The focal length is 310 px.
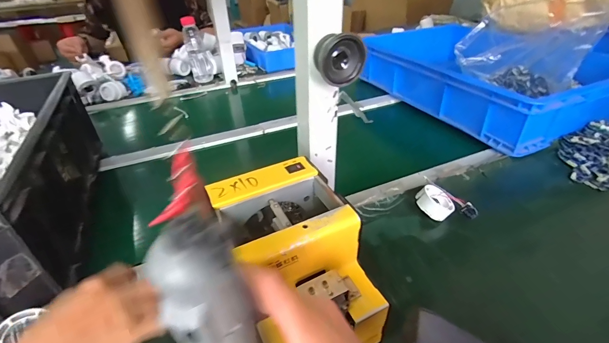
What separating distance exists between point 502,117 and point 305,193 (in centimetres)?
46.6

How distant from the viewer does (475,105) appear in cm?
65.0

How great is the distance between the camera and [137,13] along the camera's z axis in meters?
1.36

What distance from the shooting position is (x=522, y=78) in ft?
2.57

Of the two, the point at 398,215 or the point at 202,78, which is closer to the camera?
the point at 398,215

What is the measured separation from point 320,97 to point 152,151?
517 millimetres

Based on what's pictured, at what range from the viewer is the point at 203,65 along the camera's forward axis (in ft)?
3.42

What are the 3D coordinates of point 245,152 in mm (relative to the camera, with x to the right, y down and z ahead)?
(-230, -74, 1208)

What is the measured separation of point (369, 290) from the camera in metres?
0.31

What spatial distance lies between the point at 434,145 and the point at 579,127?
0.29 m

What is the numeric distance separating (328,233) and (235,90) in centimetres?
83.3

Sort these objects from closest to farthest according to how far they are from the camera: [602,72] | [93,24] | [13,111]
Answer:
1. [13,111]
2. [602,72]
3. [93,24]

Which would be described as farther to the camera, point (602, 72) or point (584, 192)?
point (602, 72)

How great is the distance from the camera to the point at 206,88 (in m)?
1.01

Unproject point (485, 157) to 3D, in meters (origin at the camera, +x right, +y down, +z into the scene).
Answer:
(0.359, -0.028, 0.619)

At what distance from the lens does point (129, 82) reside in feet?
3.38

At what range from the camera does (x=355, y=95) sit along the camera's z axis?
1.05 m

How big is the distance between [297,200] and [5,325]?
0.34 m

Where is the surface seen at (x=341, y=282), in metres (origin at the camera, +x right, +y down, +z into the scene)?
(0.035, 0.104, 0.293)

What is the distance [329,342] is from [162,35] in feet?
4.40

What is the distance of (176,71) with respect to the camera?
1.10 m

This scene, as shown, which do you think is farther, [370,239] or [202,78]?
[202,78]

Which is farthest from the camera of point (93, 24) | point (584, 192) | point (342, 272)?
point (93, 24)
